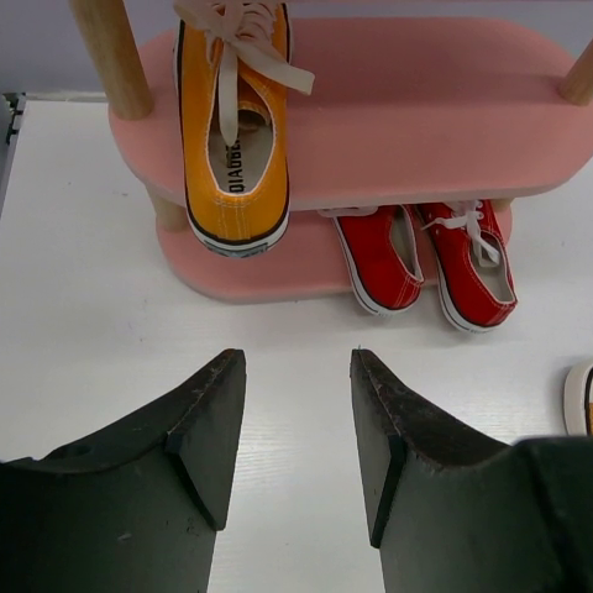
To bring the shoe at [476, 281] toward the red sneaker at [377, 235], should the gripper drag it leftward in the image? yes
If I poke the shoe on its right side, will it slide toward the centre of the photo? yes
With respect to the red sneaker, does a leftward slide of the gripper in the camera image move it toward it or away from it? away from it
